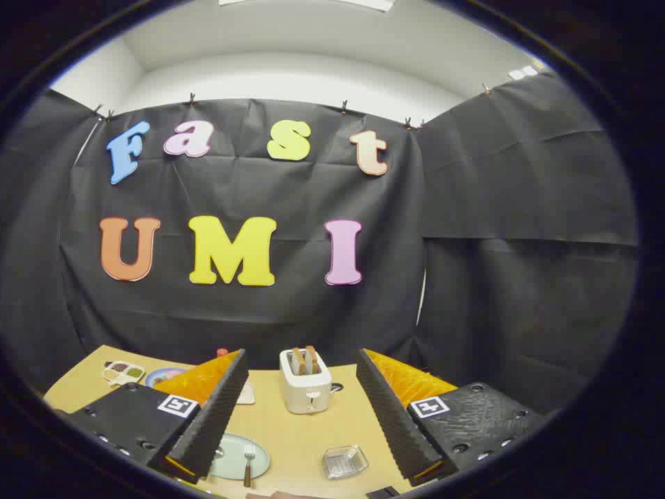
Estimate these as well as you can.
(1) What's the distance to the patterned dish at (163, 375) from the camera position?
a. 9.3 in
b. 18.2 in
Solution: b
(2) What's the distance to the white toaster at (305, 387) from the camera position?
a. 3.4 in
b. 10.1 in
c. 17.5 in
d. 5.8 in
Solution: c
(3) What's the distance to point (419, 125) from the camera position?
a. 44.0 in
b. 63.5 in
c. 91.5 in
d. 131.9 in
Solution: a
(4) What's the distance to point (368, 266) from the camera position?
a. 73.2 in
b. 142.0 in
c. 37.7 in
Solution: c
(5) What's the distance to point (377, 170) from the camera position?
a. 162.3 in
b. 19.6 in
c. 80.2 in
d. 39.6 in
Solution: d
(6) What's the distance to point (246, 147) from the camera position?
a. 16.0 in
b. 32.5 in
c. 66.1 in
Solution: b
